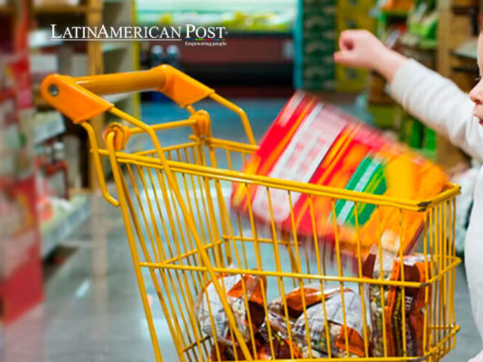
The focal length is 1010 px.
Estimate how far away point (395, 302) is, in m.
1.42
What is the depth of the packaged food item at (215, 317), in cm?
147.6
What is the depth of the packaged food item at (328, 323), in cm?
144.0
